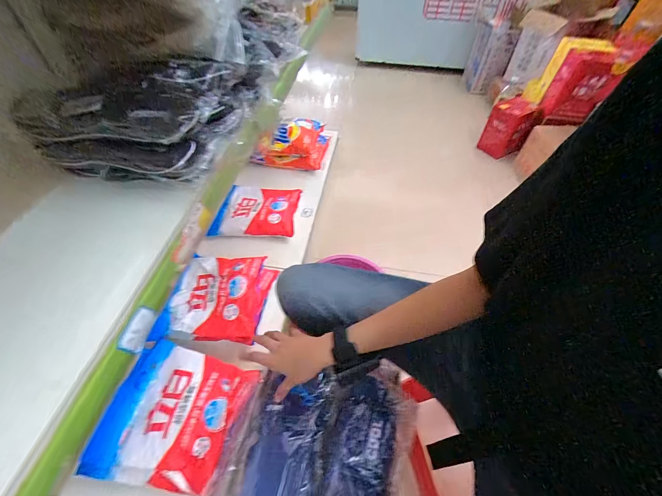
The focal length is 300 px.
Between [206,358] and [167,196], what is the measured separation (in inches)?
16.95

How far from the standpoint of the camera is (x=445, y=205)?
79.26 inches

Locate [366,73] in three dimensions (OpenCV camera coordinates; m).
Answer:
(0.263, -1.285, 2.187)

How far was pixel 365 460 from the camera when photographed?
0.45m

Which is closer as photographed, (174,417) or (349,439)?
(349,439)

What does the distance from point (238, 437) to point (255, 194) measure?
0.83 metres

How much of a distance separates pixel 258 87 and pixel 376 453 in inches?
26.86

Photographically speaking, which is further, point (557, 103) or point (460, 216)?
point (460, 216)

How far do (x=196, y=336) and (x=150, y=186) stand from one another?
462 millimetres

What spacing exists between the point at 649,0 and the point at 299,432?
2060mm

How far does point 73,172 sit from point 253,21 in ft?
1.62

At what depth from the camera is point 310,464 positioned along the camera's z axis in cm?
44.5

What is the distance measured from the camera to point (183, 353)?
2.423ft

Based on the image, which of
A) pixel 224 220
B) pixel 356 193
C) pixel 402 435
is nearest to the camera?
pixel 402 435

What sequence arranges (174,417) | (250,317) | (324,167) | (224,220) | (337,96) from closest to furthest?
(174,417), (250,317), (224,220), (324,167), (337,96)

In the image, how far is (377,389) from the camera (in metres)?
0.51

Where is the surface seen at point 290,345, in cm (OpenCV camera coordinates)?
(-6.2, 14.9, 45.5)

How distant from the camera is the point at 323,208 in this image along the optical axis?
4.758 feet

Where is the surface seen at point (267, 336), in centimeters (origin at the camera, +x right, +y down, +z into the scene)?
(-11.1, 15.4, 51.6)

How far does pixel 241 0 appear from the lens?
0.58 m

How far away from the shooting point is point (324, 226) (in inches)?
58.63

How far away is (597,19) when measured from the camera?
53.34 inches

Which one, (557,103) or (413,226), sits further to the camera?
(413,226)
